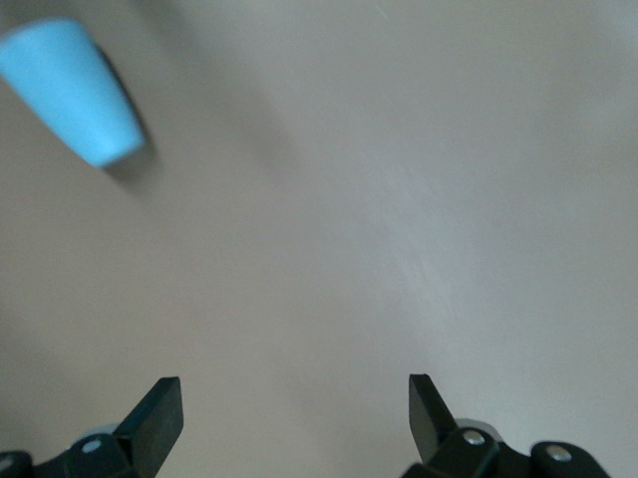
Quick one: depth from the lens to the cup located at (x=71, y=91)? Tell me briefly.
The cup located at (x=71, y=91) sits 317 millimeters from the camera.

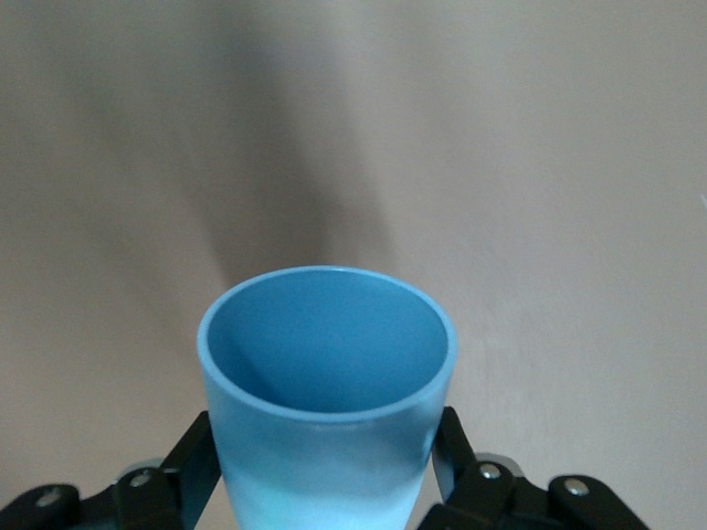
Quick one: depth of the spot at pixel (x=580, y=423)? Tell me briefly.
The spot at pixel (x=580, y=423) sits 273 millimeters from the camera.

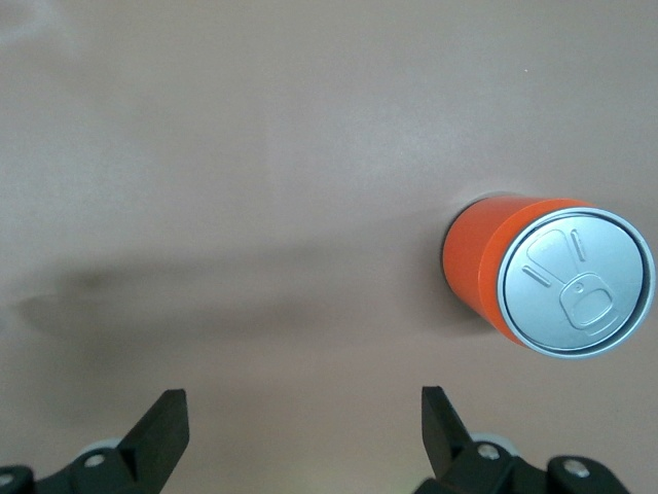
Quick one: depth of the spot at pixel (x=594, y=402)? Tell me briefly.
The spot at pixel (x=594, y=402) sits 651 millimeters from the camera.

